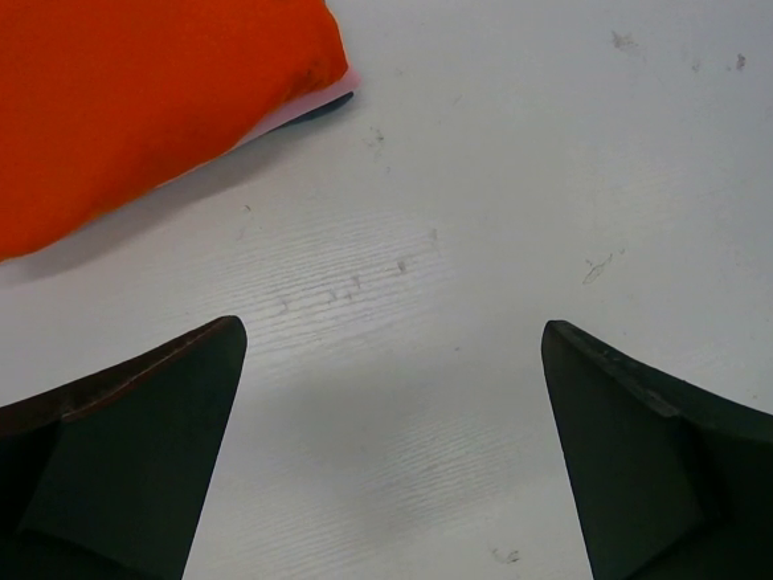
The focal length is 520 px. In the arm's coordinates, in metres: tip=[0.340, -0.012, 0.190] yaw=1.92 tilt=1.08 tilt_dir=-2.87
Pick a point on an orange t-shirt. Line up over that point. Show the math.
Orange t-shirt: pixel (142, 56)
Spot straight below the gripper: (364, 351)
Gap right in the image ≈ -0.116 m
Gap up in the image ≈ 0.141 m
Image right, in the arm's axes = (cos(yaw), sin(yaw)) = (cos(1.92), sin(1.92)) = (-0.342, 0.940)
Image up, in the arm's axes = (-sin(yaw), cos(yaw)) = (-0.940, -0.342)
Move = gap right * image right + gap up * image up = -0.116 * (-0.342, 0.940) + 0.141 * (-0.940, -0.342) = (-0.093, -0.157) m
Goal = tip + move = (0.340, -0.012) + (-0.093, -0.157) = (0.247, -0.169) m
Distance to move = sqrt((-0.093)^2 + (-0.157)^2) = 0.182 m
Lined up before the move (within 0.02 m)? 0.182 >= 0.02, so no
